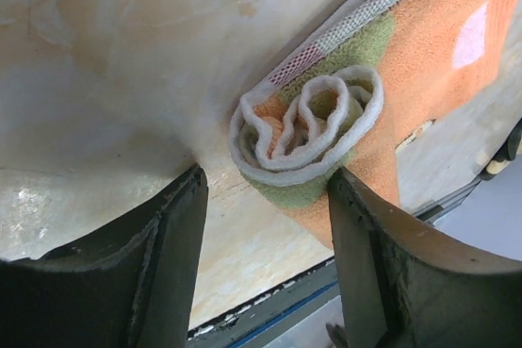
forward gripper travel left to the striped pastel towel located at (434,38): 4.7cm
the striped pastel towel located at (434,38) offset from gripper (L/R): right 6.7cm
